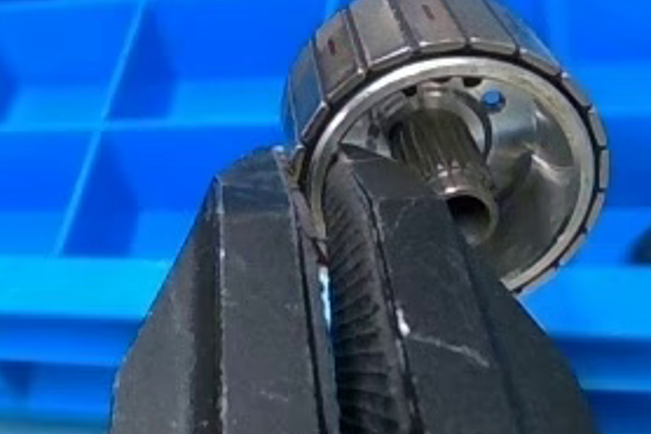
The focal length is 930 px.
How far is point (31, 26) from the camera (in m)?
0.27
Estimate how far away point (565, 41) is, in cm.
23.2
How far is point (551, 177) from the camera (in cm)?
10.5
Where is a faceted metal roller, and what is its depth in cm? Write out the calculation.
Position in the image: (429, 76)
Opposite edges: (292, 73), (605, 178)
Apparent size = √((605 - 292)² + (178 - 73)²) = 330 px
Actual size ≈ 3.7 cm
Depth = focal length · actual size / apparent size = 930 · 3.7 / 330 = 10.4 cm
